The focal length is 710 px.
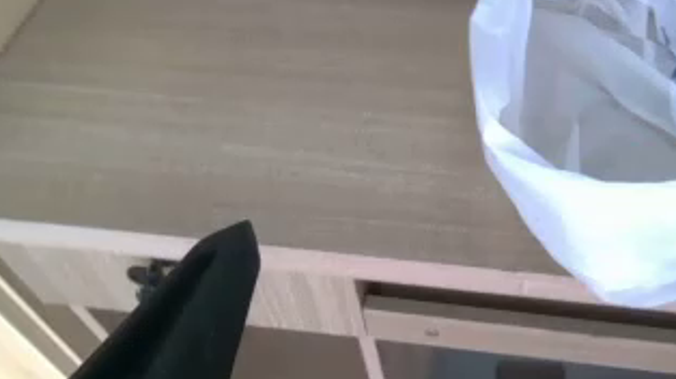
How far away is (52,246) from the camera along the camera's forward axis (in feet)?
1.730

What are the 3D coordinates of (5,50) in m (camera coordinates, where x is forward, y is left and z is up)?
(0.643, 0.265, 0.110)

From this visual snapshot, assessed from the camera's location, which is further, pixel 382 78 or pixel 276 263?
pixel 382 78

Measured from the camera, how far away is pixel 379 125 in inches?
21.28

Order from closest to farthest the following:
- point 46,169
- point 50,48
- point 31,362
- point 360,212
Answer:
1. point 360,212
2. point 46,169
3. point 50,48
4. point 31,362

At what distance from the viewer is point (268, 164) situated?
526 millimetres

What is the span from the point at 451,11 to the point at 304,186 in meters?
0.225

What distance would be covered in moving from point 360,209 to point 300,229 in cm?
4.3

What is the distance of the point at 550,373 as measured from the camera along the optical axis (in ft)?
3.670

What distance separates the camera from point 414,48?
1.953ft

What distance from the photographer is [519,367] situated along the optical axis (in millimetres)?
1131

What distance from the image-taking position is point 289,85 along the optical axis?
1.901ft

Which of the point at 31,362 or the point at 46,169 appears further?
the point at 31,362

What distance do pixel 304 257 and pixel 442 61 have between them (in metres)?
0.212

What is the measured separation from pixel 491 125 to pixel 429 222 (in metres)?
0.109

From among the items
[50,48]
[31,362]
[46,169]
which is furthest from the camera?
[31,362]

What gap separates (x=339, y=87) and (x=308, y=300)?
168 millimetres

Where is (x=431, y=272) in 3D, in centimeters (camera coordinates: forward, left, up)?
(45.6, -6.2, -5.4)

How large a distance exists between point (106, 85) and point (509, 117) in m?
0.344

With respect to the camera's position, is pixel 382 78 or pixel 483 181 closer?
pixel 483 181

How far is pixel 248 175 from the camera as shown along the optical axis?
521 millimetres

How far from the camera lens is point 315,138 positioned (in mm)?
537

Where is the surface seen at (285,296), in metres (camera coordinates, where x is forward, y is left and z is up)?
(0.557, 0.039, -0.084)
